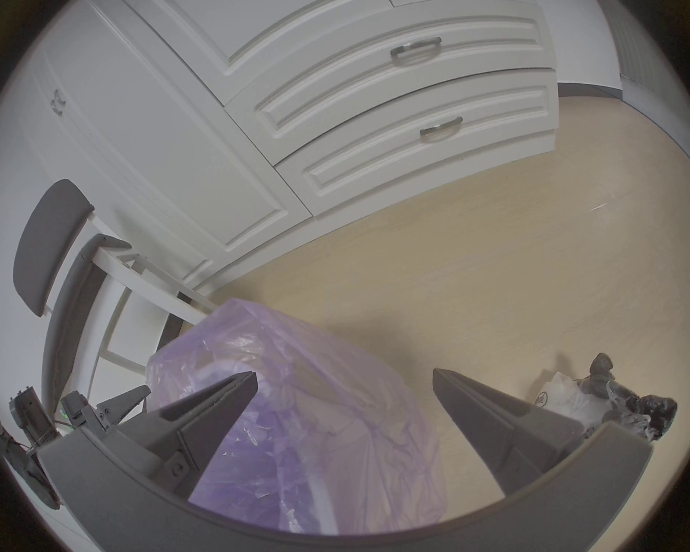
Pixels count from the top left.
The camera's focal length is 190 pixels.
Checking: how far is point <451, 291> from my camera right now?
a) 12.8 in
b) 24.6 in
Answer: a
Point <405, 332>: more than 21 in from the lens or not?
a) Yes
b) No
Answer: b
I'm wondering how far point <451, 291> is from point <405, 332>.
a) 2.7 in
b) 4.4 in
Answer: b
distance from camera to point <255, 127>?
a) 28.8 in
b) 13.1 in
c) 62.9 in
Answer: b
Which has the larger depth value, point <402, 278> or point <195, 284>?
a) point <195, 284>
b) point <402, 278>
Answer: a
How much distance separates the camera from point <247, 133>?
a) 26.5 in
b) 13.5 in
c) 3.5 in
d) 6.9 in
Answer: b
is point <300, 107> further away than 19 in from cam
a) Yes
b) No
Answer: b
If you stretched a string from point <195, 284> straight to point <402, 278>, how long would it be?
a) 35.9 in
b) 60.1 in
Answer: a
